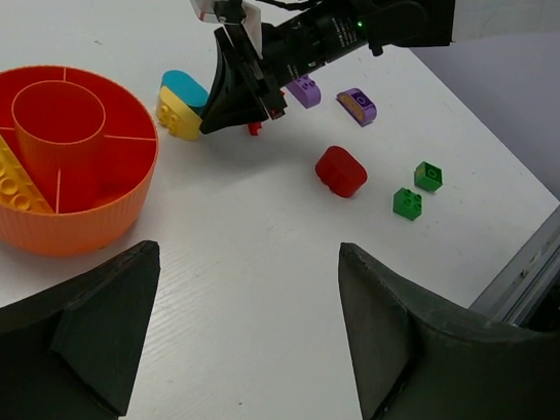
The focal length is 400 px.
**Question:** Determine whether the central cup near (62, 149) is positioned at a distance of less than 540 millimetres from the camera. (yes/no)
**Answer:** Yes

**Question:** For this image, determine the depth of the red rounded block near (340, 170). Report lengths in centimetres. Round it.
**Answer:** 50 centimetres

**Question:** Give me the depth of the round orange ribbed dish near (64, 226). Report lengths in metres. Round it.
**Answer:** 0.28 metres

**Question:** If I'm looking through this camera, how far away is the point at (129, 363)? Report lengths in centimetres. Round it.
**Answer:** 12 centimetres

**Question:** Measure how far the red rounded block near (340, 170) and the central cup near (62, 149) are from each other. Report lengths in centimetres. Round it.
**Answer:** 32 centimetres

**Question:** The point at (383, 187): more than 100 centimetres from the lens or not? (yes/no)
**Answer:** No

